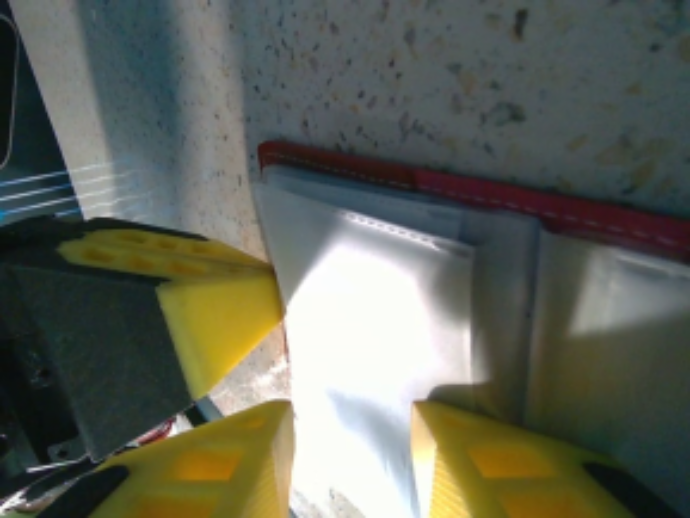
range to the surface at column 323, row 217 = 94 mm
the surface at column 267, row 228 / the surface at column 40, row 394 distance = 82 mm
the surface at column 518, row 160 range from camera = 64 mm
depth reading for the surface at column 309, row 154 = 104 mm
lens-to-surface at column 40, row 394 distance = 121 mm
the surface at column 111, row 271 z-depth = 107 mm
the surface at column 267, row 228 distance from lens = 115 mm
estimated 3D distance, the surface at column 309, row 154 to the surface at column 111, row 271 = 59 mm
